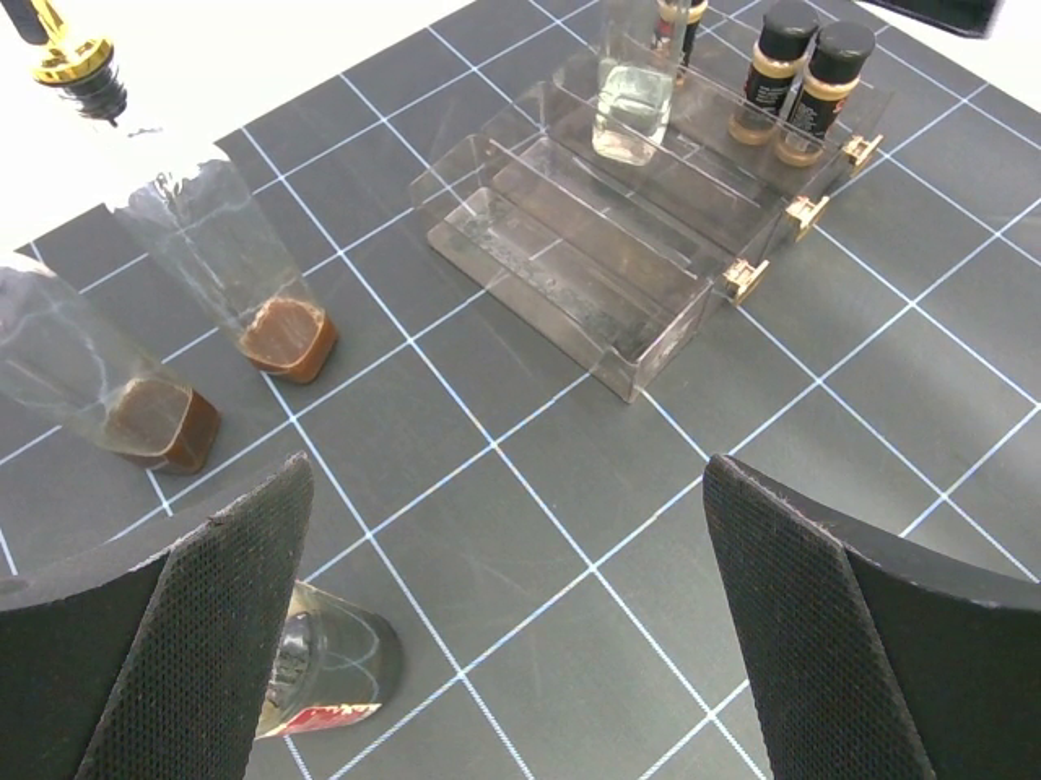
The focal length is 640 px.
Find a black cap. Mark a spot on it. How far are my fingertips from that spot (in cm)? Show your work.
Where the fingertips would meet: at (507, 471), depth ≈ 14.9 cm
Black cap: at (843, 44), depth ≈ 45.1 cm
Ahead = object depth - fingertip depth = 45.1 - 14.9 = 30.2 cm
Right of the fingertips ≈ 23.3 cm
Down from the fingertips ≈ -26.7 cm
Straight-line distance = √(ahead² + right² + down²) = √(30.2² + 23.3² + (-26.7)²) = 46.6 cm
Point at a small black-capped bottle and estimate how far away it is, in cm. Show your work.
Position in the image: (789, 23)
Edges: (752, 63), (792, 80)
Size in pixels = √((792 - 752)² + (80 - 63)²) = 43 px
Actual size ≈ 3.4 cm
Depth = focal length · actual size / size in pixels = 640 · 3.4 / 43 = 50.6 cm
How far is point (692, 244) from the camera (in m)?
0.515
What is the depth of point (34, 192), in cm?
54.0
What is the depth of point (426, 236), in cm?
53.2
